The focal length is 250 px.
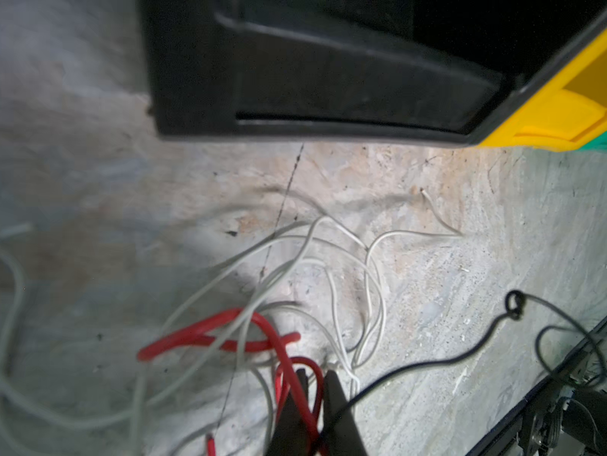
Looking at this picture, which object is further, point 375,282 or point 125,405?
point 375,282

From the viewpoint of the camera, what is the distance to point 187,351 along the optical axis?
9.1 cm

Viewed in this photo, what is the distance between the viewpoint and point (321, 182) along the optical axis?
10.9 centimetres

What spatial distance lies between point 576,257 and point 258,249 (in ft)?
1.320

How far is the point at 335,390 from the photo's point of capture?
0.079 metres

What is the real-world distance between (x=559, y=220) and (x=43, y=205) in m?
0.378

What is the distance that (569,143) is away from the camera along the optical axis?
0.151 m

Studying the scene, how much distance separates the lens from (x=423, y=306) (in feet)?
0.519

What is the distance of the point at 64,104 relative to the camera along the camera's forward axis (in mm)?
68

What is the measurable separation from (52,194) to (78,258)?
1.7 centimetres

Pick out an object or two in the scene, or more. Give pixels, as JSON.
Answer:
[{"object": "red strand", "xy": [286, 367]}]

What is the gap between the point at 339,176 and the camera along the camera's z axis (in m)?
0.113

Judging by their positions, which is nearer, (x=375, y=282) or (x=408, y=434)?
(x=375, y=282)

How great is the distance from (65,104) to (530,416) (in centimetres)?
44.5

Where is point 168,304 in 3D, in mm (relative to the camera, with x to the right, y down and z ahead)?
(-45, 24, 86)

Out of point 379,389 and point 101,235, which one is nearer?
point 101,235

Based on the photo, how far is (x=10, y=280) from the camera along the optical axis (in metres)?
0.068

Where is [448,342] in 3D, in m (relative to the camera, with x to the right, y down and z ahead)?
(0.105, 0.078, 0.180)
